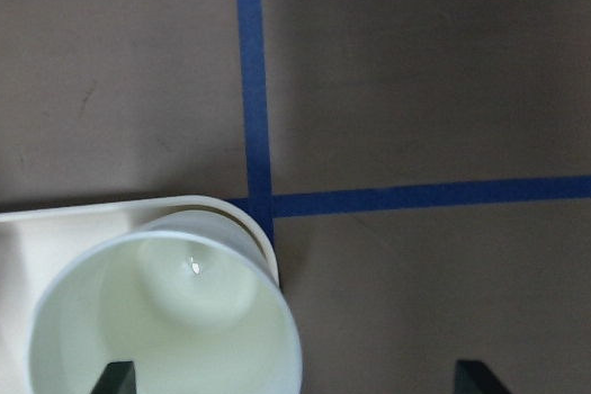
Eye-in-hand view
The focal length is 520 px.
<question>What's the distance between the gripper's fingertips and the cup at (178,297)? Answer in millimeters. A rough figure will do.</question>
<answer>Estimated at 83 mm.</answer>
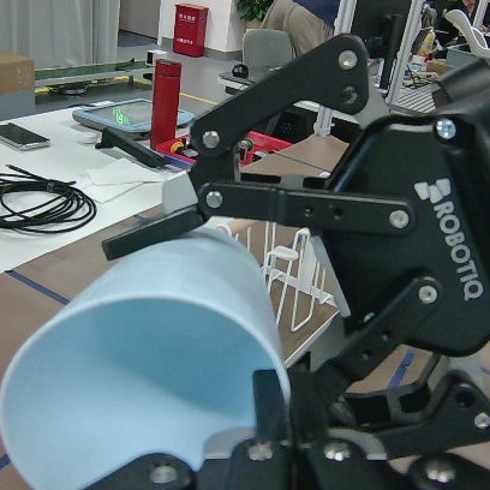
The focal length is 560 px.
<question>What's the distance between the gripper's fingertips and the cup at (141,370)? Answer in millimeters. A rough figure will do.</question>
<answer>Estimated at 59 mm.</answer>
